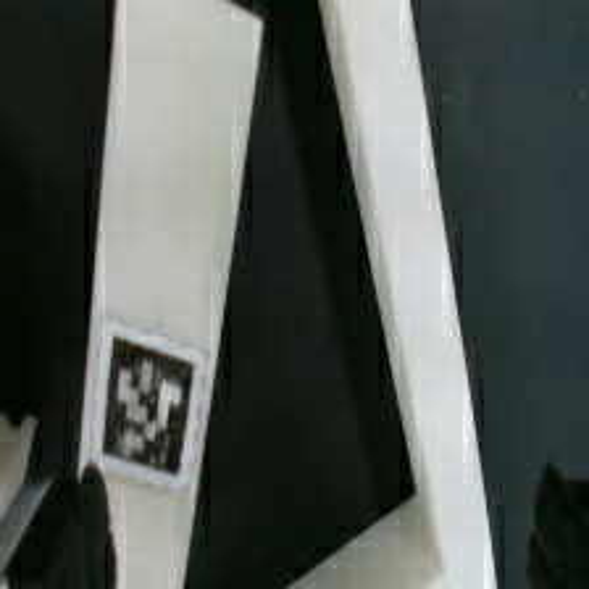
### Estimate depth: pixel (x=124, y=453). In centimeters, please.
approximately 10.9 cm

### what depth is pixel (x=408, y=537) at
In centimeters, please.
approximately 18.1 cm

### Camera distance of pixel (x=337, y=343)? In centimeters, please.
approximately 17.3 cm

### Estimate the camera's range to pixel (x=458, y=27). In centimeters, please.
approximately 15.4 cm

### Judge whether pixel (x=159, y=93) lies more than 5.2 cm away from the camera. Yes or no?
yes

